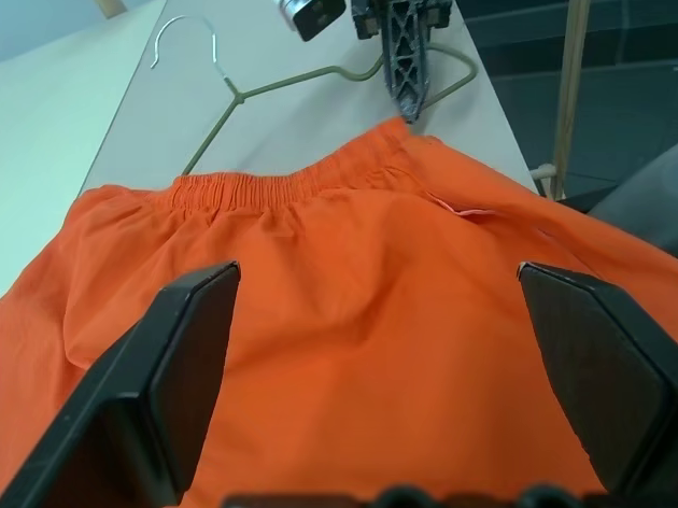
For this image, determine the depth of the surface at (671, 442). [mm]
Roughly 61 millimetres from the viewpoint.
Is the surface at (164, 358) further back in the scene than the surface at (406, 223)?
No
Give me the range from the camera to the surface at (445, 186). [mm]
Roughly 224 millimetres.
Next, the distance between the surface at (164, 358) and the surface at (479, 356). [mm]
approx 151 millimetres
